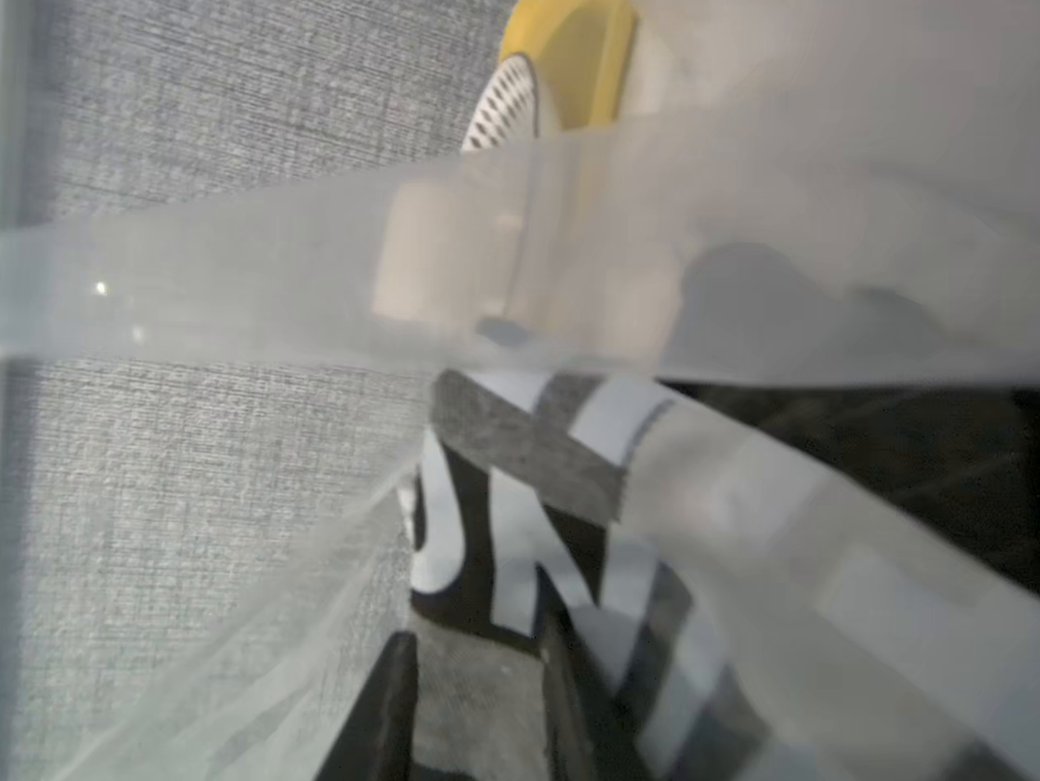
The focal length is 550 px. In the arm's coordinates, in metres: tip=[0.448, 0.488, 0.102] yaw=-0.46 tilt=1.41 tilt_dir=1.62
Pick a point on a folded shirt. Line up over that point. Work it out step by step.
Folded shirt: pixel (507, 557)
Spot straight below the gripper: (517, 670)
Error right in the image ≈ 0.012 m
Error up in the image ≈ 0.015 m
Image right, in the arm's axes = (cos(yaw), sin(yaw)) = (cos(-0.46), sin(-0.46)) = (0.896, -0.444)
Image up, in the arm's axes = (-sin(yaw), cos(yaw)) = (0.444, 0.896)
Move = error right · image right + error up · image up = 0.012 · (0.896, -0.444) + 0.015 · (0.444, 0.896) = (0.017, 0.008) m
Goal = tip + move = (0.448, 0.488) + (0.017, 0.008) = (0.465, 0.496) m
Length of the move = √(0.017² + 0.008²) = 0.019 m
Lined up to begin with (within 0.02 m)? 0.019 < 0.02, so yes
